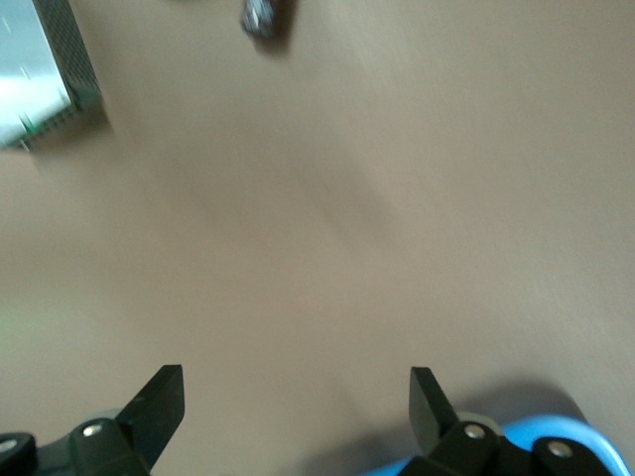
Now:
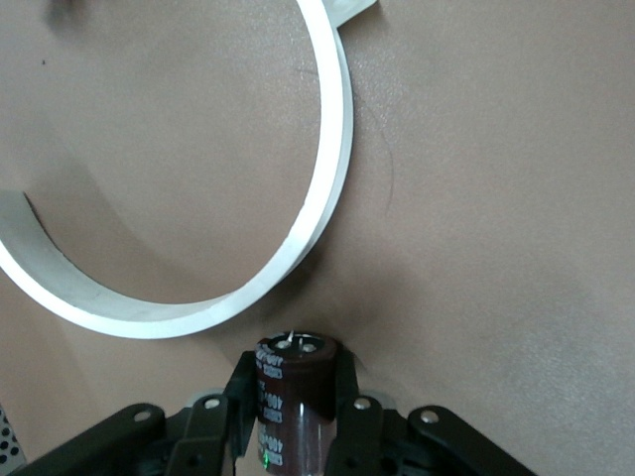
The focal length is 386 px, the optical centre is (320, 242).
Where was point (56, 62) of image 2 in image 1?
out of view
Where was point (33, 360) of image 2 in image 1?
[109, 26]
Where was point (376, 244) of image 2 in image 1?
out of view
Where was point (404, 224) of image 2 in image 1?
out of view
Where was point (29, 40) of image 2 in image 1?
out of view
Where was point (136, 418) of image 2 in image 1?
on the gripper
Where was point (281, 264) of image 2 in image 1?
out of view
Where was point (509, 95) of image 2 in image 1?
out of view
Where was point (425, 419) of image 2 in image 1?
on the gripper
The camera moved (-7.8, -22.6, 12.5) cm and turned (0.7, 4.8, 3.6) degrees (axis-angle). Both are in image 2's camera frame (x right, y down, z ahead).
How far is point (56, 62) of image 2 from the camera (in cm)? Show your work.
In image 1: out of view, so can't triangulate
Estimated depth: about 16.6 cm
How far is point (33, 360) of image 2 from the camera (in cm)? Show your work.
In image 1: (109, 26)
Lens distortion: small
With the camera's turn undone = (109, 26) rotated by (-0.7, -4.8, -3.6) degrees = (53, 36)
Shift in y = 36 - 360 = -324 px
Pixels from centre = 36 - 242 = -206 px
Depth = (focal length * move down - pixels from centre * move ahead) / shift = (386 * (-22.6) - (-206) * 12.5) / (-324) = (-8723.6 - (-2575)) / (-324) = -6148.6 / (-324) = 19.0 cm
